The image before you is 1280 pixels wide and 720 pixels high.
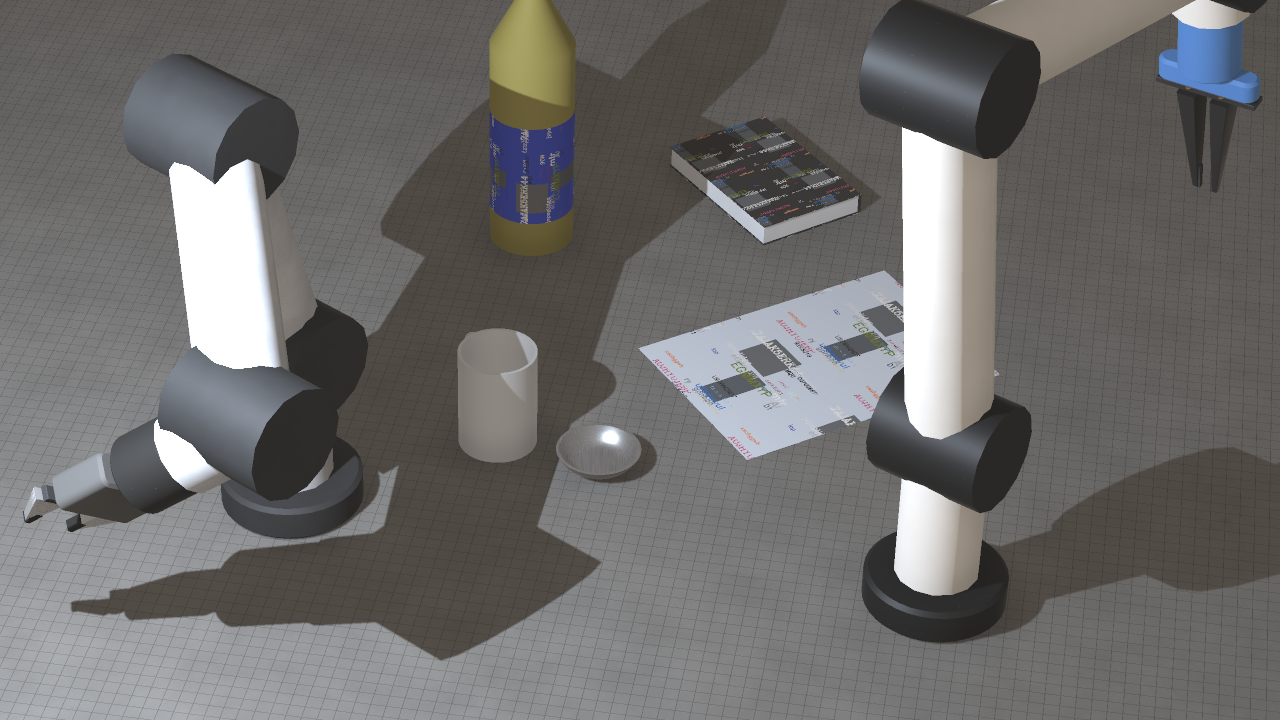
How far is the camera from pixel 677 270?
351.4 cm

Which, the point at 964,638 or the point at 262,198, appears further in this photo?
the point at 964,638

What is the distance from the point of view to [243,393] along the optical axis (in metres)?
2.76

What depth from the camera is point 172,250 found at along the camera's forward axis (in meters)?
3.52

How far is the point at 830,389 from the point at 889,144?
46.8 centimetres

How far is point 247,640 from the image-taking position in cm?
302.0

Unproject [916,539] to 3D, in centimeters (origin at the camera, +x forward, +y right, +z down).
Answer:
(301.2, 24.7, 16.0)

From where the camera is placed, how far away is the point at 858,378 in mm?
3365

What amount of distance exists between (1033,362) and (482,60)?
2.660ft

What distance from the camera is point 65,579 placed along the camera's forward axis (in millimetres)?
3083

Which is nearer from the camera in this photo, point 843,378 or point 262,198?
point 262,198

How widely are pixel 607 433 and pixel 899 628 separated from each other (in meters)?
0.39

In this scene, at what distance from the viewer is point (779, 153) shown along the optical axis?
3.66 meters

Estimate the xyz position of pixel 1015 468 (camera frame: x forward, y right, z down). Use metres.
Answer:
(2.990, 0.333, 0.096)

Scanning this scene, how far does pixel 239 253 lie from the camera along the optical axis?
9.227 feet

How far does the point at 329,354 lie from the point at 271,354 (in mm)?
255

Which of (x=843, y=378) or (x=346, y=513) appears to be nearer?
(x=346, y=513)
